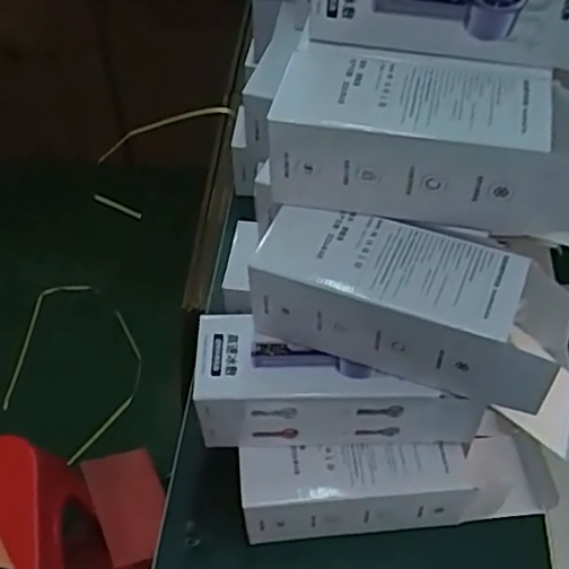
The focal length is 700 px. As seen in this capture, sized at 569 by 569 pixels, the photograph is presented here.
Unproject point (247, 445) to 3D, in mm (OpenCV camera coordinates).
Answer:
(-27, 118, 510)

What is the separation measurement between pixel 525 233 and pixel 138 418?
1.430 meters

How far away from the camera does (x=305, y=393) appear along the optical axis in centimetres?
46.1

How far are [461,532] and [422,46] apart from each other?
13.95 inches

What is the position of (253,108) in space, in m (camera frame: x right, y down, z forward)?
(-0.025, -0.142, 0.575)

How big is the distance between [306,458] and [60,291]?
1302 mm

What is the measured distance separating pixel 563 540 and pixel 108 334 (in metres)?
1.344

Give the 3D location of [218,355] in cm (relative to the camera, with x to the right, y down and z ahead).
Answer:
(-4.6, 4.9, 48.8)

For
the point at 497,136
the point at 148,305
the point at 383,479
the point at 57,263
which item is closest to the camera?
the point at 497,136

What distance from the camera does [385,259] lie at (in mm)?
446

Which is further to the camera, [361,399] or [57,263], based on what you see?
[57,263]

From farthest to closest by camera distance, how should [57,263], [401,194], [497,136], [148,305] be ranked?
1. [57,263]
2. [148,305]
3. [401,194]
4. [497,136]

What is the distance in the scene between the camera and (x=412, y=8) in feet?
1.437

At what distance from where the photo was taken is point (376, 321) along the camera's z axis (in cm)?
43.2

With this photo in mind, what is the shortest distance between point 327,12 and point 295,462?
30.8cm

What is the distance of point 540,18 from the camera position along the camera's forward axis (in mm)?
423

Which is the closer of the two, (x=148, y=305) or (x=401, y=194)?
(x=401, y=194)

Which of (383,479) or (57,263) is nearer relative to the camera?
(383,479)

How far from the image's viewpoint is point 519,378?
0.412 metres

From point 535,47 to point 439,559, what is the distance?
36.9cm

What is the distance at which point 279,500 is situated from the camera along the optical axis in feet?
1.591

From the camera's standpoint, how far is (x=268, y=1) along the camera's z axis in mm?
662

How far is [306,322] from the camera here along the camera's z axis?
1.526 ft
